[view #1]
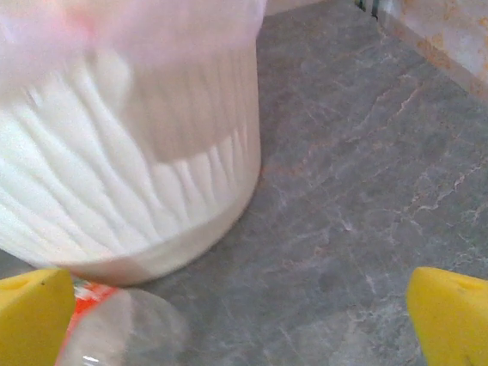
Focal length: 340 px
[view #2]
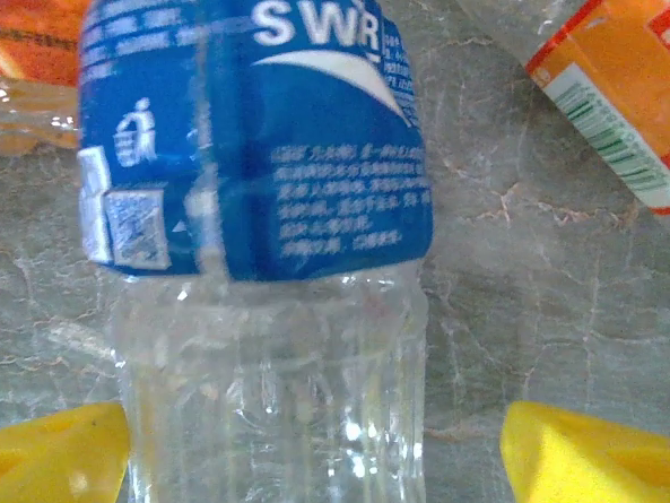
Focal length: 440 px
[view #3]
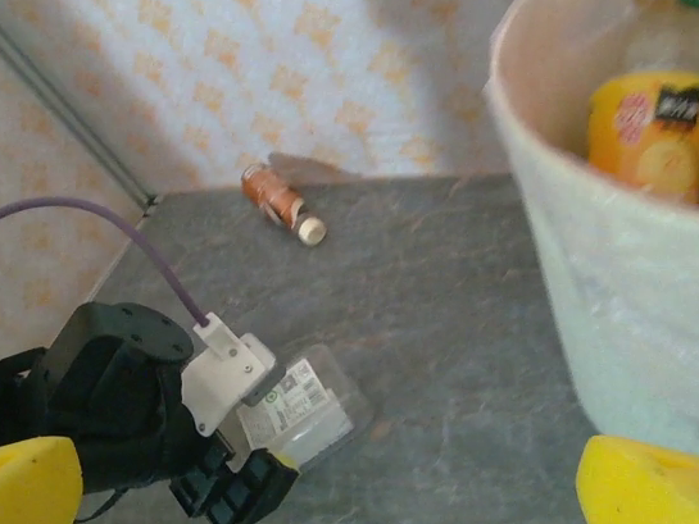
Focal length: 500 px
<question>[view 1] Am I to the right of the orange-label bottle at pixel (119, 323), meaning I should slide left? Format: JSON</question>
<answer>{"estimate": true}</answer>
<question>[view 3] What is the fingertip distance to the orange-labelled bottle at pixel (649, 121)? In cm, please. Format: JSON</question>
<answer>{"estimate_cm": 26.0}</answer>
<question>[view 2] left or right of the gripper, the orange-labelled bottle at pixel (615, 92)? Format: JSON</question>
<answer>{"estimate": "right"}</answer>
